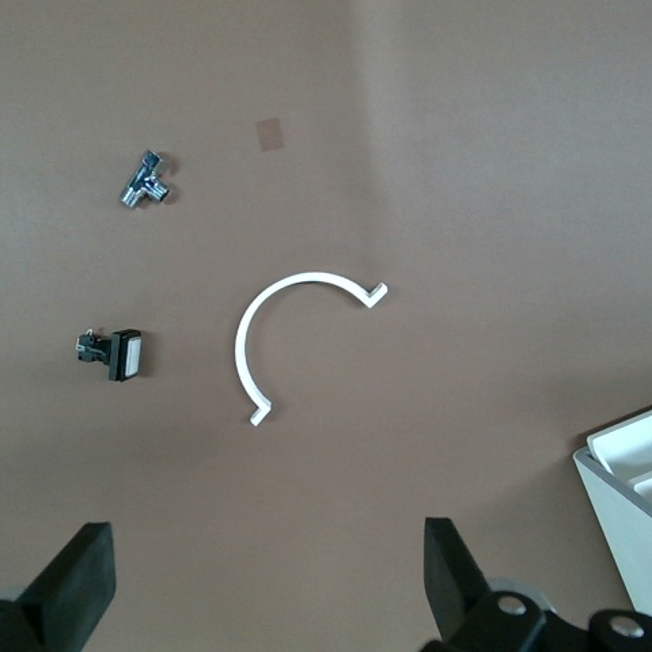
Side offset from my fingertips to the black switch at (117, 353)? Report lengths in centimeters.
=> 17.9 cm to the left
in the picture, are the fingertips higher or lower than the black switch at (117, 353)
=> lower
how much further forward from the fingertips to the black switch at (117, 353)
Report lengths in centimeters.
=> 36.8 cm
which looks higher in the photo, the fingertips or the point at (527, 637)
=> the fingertips
